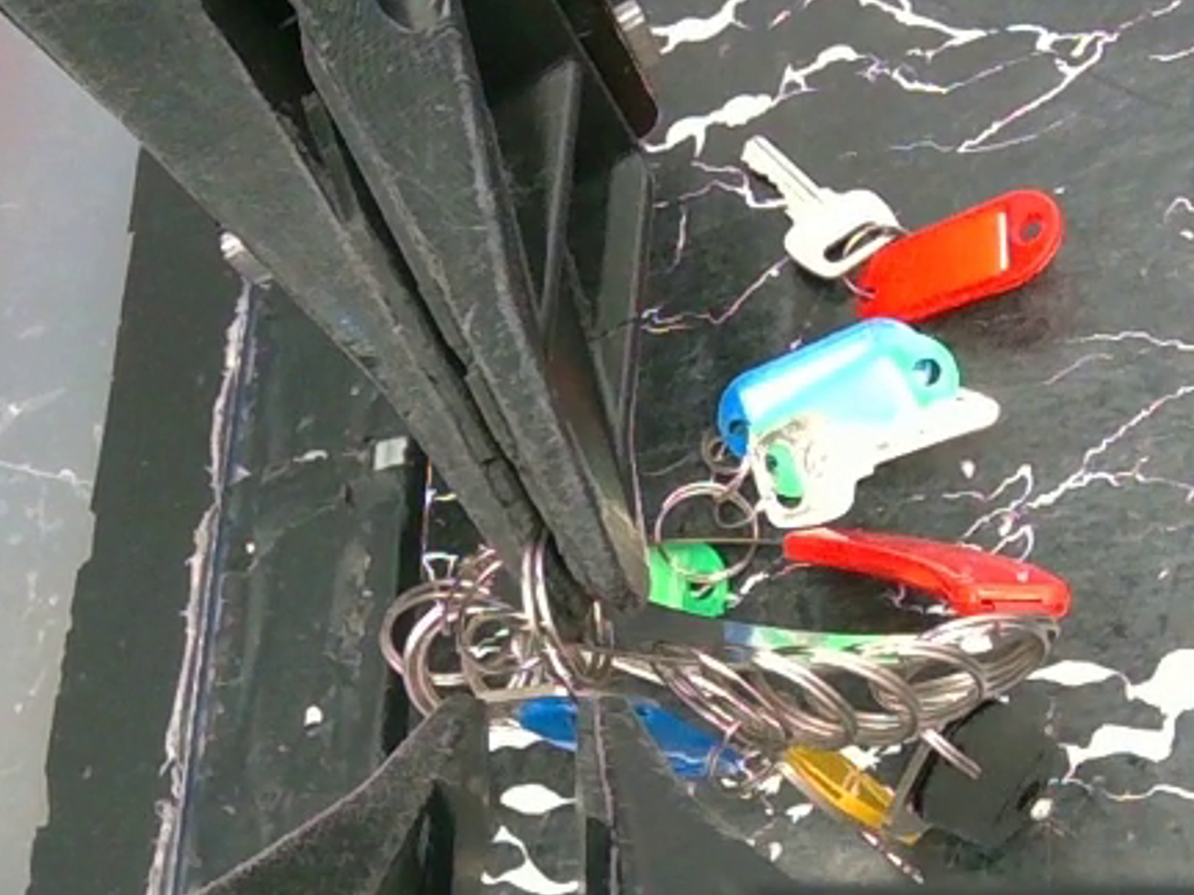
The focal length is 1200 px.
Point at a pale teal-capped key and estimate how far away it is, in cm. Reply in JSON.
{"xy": [874, 371], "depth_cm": 25.2}
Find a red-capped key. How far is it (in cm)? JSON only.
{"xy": [971, 255], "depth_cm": 25.6}
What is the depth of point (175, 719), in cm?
33.0
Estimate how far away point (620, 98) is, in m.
0.19
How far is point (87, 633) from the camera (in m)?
0.36
